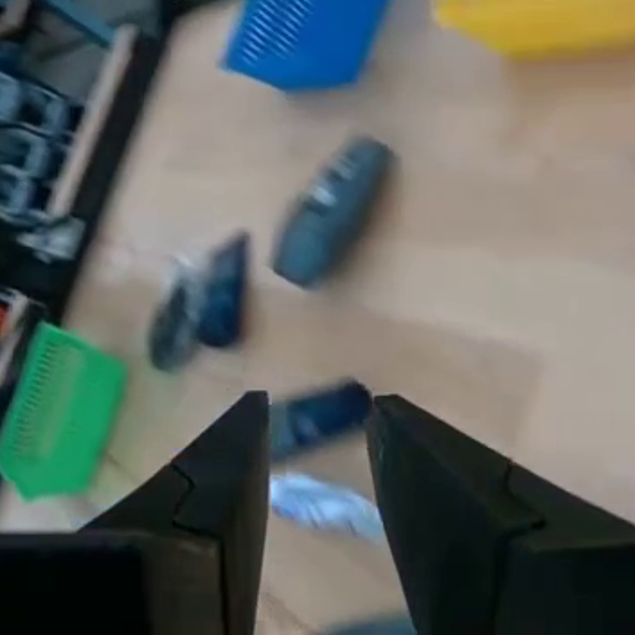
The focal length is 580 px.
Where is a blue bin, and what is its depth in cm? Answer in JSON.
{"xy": [319, 58], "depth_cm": 42.2}
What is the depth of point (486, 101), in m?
0.352
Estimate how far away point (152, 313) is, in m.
0.560
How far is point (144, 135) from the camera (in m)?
0.695
